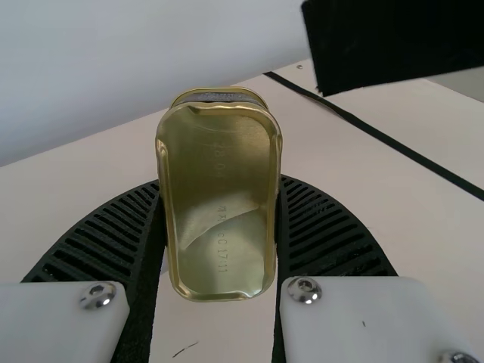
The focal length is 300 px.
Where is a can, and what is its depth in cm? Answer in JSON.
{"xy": [220, 204], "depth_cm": 11.5}
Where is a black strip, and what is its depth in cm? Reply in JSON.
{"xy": [379, 136], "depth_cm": 48.2}
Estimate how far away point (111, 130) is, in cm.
44.6
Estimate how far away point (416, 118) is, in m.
0.53
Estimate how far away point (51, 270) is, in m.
0.08
